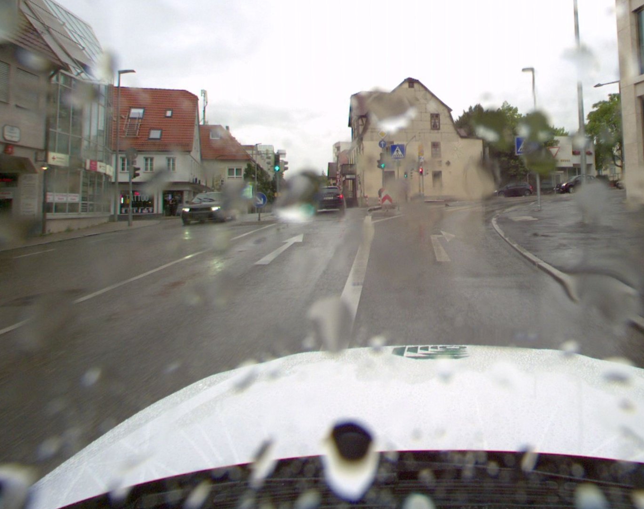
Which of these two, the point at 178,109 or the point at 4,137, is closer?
the point at 4,137

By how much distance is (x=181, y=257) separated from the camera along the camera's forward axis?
1016cm

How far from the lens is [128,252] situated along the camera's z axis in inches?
470

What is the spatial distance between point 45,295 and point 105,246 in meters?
6.24

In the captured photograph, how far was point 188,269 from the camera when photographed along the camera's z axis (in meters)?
8.64

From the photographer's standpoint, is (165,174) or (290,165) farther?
(165,174)

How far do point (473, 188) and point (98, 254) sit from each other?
40.8 metres

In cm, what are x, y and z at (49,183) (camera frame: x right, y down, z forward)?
(-982, -287, 1965)

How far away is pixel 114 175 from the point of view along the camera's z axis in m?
26.7

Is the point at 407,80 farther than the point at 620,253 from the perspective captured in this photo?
Yes

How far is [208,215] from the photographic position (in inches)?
887

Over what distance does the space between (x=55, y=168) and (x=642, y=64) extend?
24.1 metres

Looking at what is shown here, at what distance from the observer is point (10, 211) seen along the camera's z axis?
19.8m

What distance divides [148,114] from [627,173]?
41597 millimetres

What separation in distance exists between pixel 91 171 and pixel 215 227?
7195 millimetres

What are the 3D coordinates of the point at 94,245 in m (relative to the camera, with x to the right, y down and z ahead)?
(-5.82, -0.40, 14.09)

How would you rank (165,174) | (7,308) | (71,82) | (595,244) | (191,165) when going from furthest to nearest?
1. (191,165)
2. (165,174)
3. (71,82)
4. (595,244)
5. (7,308)

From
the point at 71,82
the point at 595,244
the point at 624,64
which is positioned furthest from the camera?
the point at 71,82

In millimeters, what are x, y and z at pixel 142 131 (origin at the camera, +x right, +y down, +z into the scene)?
(-15486, -11302, 44468)

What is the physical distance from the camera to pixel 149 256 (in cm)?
1081

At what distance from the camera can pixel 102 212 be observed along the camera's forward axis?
2468cm

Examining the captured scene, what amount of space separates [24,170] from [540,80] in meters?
19.7

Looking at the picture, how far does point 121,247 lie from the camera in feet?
43.5
